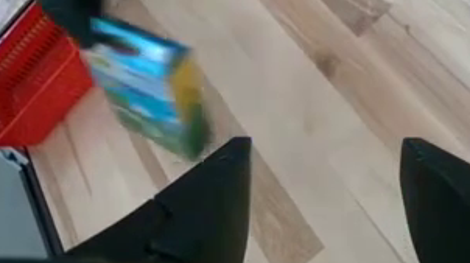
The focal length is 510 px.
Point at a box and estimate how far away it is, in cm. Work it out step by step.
Position in the image: (145, 73)
Edges: (85, 52), (205, 112)
Apparent span = √((205 - 85)² + (112 - 52)²) = 134 px
Actual span ≈ 8.4 cm
Depth = focal length · actual span / apparent span = 510 · 8.4 / 134 = 32.0 cm
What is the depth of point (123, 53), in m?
0.30
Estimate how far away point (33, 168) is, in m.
0.57
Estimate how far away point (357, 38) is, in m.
0.44
